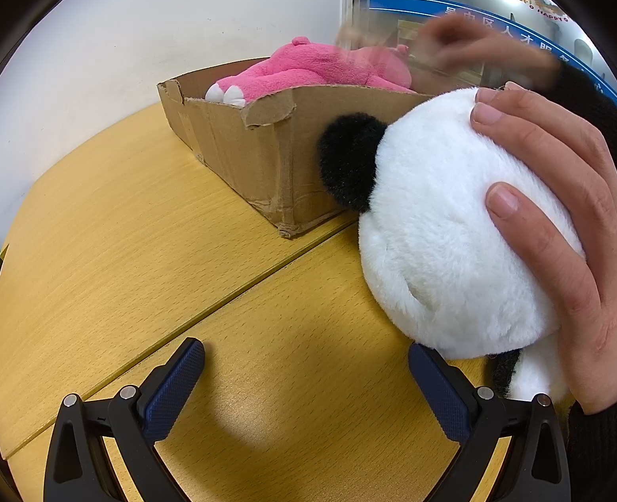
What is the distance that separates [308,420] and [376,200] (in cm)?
9.6

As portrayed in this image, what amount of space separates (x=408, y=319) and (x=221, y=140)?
14.9 centimetres

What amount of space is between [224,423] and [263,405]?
20 millimetres

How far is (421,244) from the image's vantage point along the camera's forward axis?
0.077m

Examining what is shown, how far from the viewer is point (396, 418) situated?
85mm

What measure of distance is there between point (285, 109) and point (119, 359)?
0.151 meters

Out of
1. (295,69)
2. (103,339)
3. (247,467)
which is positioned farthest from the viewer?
(295,69)

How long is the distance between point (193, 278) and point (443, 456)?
0.165 metres

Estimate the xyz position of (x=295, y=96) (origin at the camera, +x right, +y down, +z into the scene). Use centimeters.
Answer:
(-0.5, -6.1, 8.3)

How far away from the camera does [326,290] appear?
12.9cm

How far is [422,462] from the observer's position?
0.224 ft

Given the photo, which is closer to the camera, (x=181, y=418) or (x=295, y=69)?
(x=181, y=418)

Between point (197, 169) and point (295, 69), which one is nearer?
point (197, 169)

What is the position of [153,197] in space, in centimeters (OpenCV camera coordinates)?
(-14.2, -5.2, 18.9)

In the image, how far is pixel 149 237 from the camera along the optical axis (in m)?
0.155

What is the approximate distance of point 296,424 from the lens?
0.085 meters

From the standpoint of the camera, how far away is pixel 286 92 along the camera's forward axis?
8.0 centimetres

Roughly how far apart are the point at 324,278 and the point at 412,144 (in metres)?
0.083

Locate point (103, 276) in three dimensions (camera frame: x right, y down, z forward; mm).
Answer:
(-150, 16, 131)

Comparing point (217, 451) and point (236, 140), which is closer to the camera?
point (217, 451)

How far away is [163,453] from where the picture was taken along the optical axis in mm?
68

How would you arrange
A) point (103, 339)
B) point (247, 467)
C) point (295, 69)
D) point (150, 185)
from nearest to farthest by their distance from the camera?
point (247, 467), point (103, 339), point (150, 185), point (295, 69)

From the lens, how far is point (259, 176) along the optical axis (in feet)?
0.412
